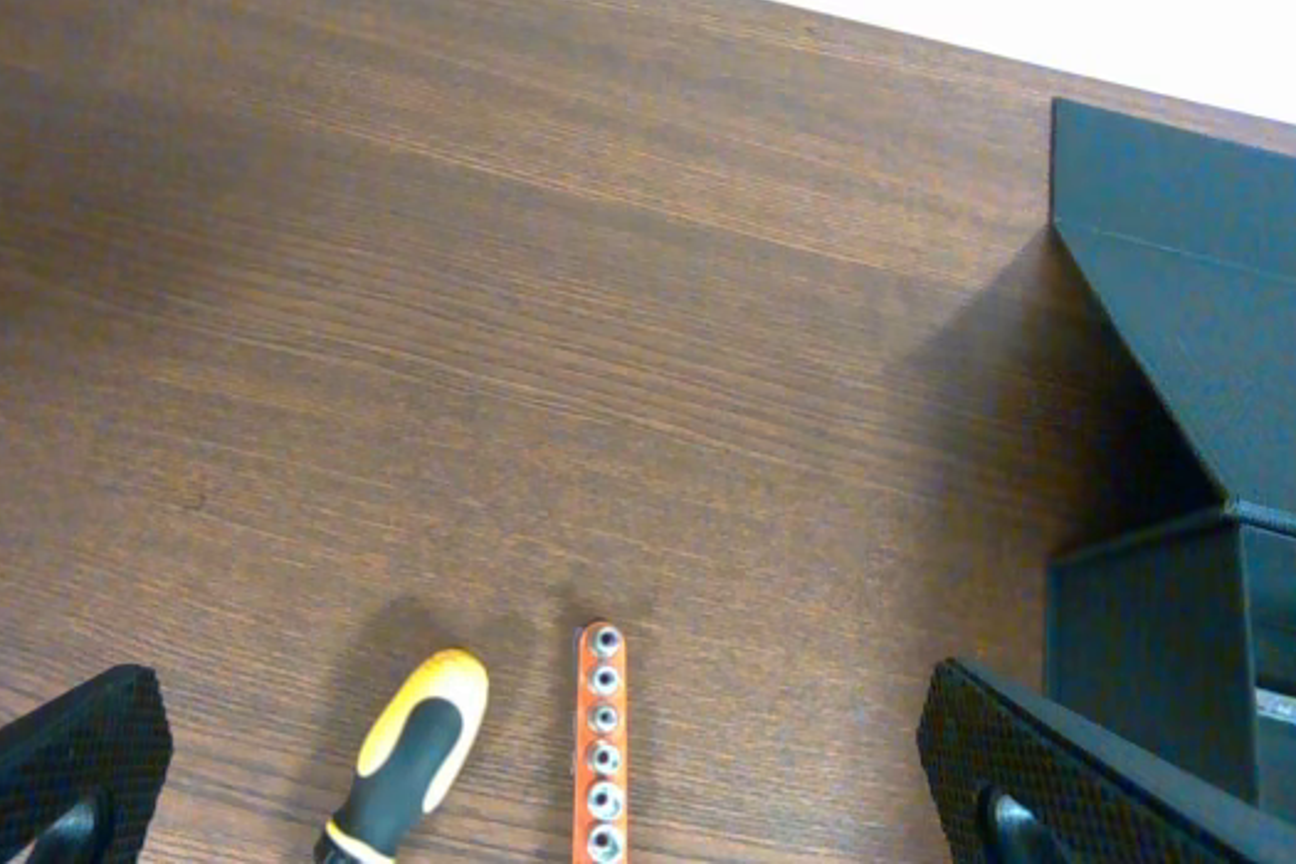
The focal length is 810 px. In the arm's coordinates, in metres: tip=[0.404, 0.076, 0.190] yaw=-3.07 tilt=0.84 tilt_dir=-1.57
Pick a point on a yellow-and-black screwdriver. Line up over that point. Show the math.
Yellow-and-black screwdriver: at (425, 729)
Going straight down, the gripper lands at: (505, 727)
Offset right in the picture: about -0.026 m
Offset up in the picture: about -0.001 m
Picture right, in the arm's axes = (cos(yaw), sin(yaw)) = (cos(-3.07), sin(-3.07)) = (-0.997, -0.072)
Picture up, in the arm's axes = (-sin(yaw), cos(yaw)) = (0.072, -0.997)
Move = offset right * picture right + offset up * picture up = -0.026 * (-0.997, -0.072) + (-0.001) * (0.072, -0.997) = (0.026, 0.003) m
New position = tip + move = (0.404, 0.076) + (0.026, 0.003) = (0.430, 0.079) m
Length of the move = sqrt(0.026^2 + 0.003^2) = 0.026 m
Already lined up (within 0.02 m)? 0.026 >= 0.02, so no
